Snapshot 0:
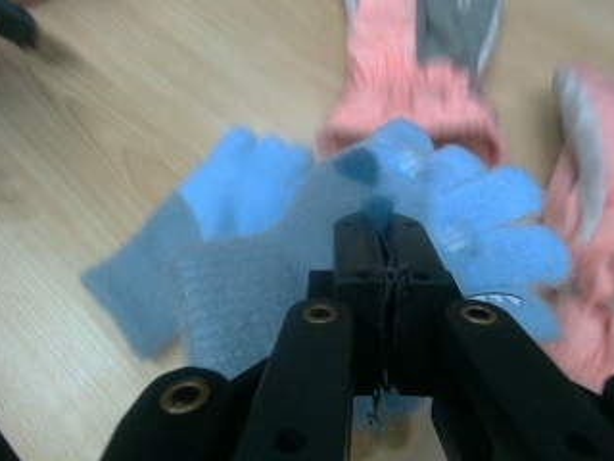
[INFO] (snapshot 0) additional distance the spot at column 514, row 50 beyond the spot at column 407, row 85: 7 cm
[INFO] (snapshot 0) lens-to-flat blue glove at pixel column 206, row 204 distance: 23 cm
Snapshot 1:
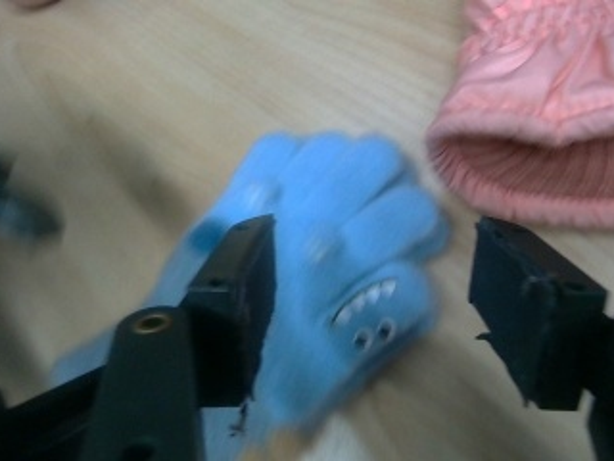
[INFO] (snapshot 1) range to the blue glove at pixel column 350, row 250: 13 cm
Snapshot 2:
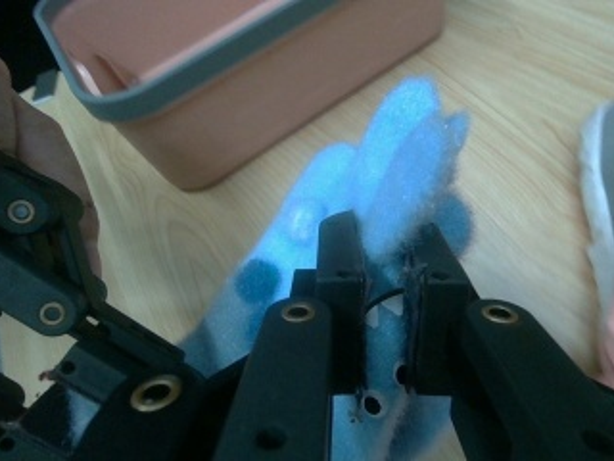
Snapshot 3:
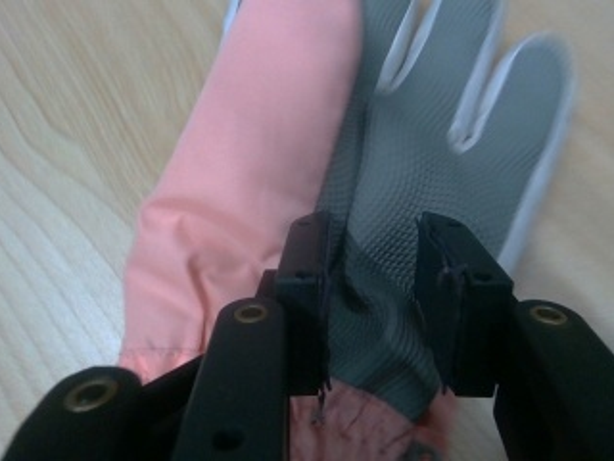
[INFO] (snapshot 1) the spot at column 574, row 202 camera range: 13 cm
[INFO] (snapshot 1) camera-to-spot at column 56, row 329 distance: 17 cm
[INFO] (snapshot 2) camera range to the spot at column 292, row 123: 29 cm
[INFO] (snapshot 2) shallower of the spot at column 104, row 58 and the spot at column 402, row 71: the spot at column 402, row 71
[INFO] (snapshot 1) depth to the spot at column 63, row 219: 19 cm
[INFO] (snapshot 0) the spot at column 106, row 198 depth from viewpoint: 24 cm
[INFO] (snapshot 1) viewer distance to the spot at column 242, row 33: 21 cm
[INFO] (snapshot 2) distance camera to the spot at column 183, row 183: 29 cm
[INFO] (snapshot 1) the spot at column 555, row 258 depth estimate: 8 cm
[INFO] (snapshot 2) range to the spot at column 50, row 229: 9 cm
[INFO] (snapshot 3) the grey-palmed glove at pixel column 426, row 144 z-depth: 13 cm
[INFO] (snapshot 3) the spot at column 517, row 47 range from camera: 15 cm
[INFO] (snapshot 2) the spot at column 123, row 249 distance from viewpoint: 28 cm
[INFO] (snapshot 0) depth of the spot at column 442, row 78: 22 cm
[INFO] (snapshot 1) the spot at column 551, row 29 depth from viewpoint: 12 cm
